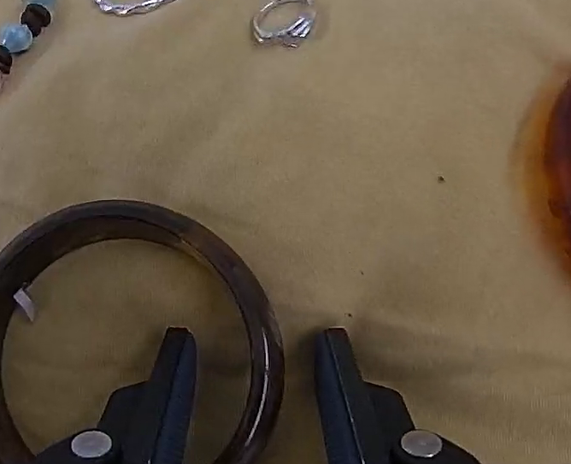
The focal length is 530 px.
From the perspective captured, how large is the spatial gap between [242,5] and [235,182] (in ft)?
0.198

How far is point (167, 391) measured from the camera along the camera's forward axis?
8.9 centimetres

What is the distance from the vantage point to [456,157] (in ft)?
0.390

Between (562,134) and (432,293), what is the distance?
0.160 feet

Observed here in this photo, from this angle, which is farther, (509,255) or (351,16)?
(351,16)

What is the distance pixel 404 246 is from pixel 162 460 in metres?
0.066

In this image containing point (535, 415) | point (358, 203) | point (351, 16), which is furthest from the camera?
point (351, 16)

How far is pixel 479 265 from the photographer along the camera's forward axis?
4.28 inches

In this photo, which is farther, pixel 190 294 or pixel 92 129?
pixel 92 129

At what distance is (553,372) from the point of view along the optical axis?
0.321 feet

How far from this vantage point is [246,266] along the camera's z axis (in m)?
0.112

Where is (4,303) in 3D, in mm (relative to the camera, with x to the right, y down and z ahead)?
(-69, 18, 116)

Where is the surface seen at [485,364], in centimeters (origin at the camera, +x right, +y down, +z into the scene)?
(4.1, 2.7, 10.1)

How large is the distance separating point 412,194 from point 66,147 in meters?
0.092

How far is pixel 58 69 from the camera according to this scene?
0.483 feet

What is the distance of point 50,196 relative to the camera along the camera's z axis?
0.129 meters

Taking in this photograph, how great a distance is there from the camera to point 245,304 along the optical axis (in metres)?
0.107

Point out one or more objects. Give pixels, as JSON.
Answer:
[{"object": "dark brown bangle", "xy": [119, 219]}]
